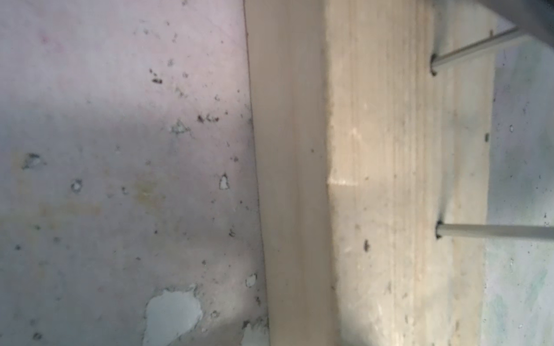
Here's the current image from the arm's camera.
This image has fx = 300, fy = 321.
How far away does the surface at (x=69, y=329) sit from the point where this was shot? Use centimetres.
About 7.8 centimetres from the camera.
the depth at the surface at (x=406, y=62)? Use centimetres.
9.3 centimetres.
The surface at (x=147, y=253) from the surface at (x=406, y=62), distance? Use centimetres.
Just about 9.5 centimetres.
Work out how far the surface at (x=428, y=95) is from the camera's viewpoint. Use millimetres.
Depth: 99 millimetres.
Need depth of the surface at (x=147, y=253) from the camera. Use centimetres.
8.9 centimetres or so.
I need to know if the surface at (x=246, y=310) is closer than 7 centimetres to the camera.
No.
